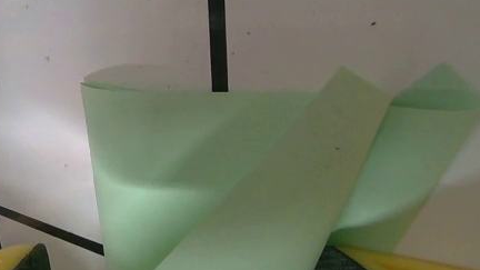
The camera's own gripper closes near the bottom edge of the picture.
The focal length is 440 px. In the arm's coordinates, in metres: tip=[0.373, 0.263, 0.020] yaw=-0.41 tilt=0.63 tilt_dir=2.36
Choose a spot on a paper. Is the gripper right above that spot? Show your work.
Paper: pixel (188, 182)
Spot straight below the gripper: (201, 254)
Gap right in the image ≈ -0.007 m
Gap up in the image ≈ 0.013 m
Image right, in the arm's axes = (cos(yaw), sin(yaw)) = (cos(-0.41), sin(-0.41)) = (0.917, -0.399)
Image up, in the arm's axes = (-sin(yaw), cos(yaw)) = (0.399, 0.917)
Move = gap right × image right + gap up × image up = -0.007 × (0.917, -0.399) + 0.013 × (0.399, 0.917) = (-0.001, 0.015) m
New position = tip + move = (0.373, 0.263) + (-0.001, 0.015) = (0.372, 0.278) m
Length of the move = √((-0.001)² + 0.015²) = 0.015 m
Lined up (within 0.02 m)? 0.015 < 0.02, so yes
